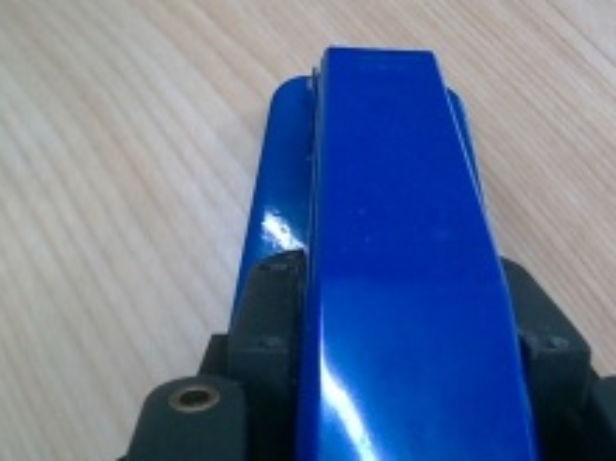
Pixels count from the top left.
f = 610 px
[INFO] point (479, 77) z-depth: 17.3 centimeters.
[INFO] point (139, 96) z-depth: 16.6 centimeters.
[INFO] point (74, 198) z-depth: 14.7 centimeters.
